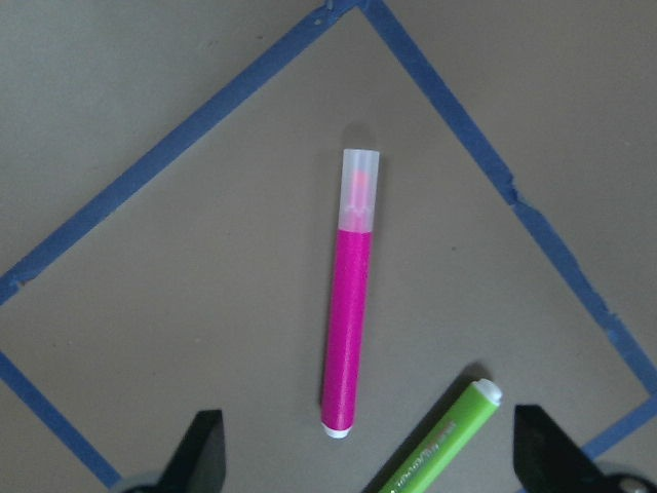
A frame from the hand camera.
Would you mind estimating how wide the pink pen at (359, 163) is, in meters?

I'd estimate 0.015 meters.

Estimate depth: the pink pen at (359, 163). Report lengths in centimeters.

It's about 20.4 centimeters away.

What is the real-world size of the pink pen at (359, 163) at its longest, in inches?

Roughly 5.3 inches.

